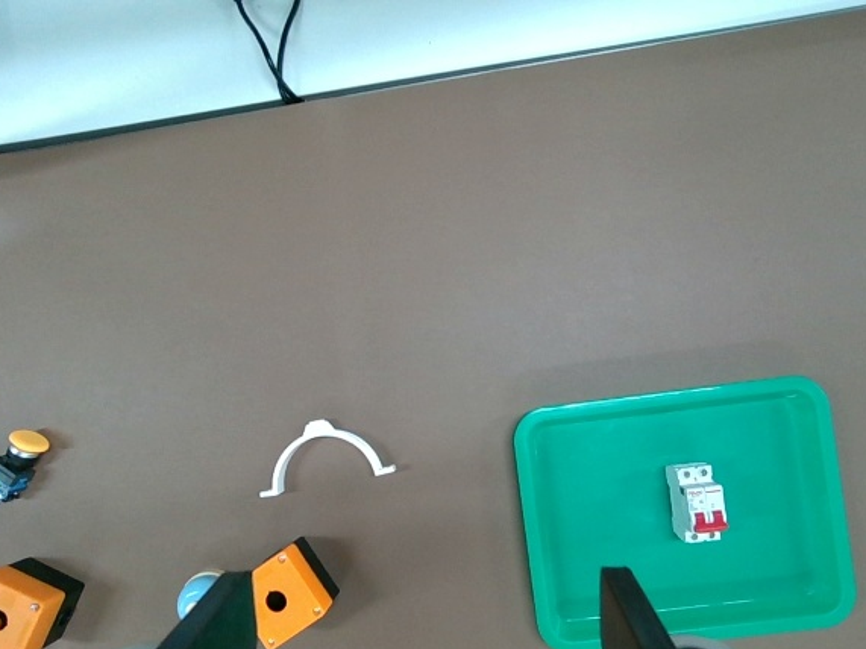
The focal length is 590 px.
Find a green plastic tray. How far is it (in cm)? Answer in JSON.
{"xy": [592, 458], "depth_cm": 64.5}
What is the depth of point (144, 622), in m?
0.665
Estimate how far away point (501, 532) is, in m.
0.649
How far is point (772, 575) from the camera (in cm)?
63.3
